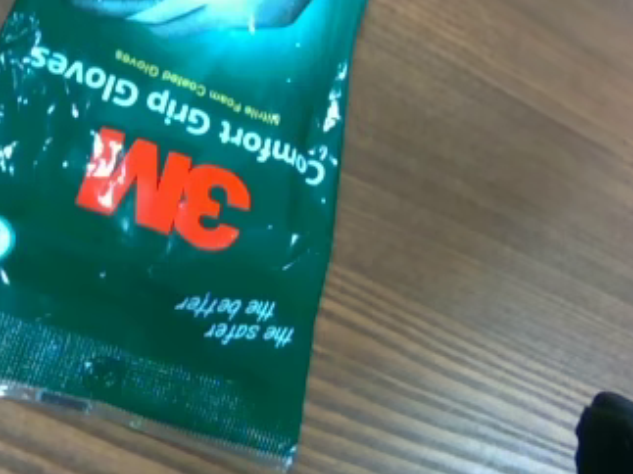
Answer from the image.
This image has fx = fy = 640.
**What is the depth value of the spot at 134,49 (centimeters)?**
around 21.8 cm

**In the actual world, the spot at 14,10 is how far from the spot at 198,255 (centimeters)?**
around 10.6 cm

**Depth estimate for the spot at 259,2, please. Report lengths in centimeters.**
around 24.4 cm

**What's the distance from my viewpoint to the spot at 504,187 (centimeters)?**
around 31.3 cm

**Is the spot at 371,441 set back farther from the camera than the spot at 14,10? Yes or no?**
yes

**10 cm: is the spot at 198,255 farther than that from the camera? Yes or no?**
yes

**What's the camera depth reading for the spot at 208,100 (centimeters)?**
around 22.7 cm

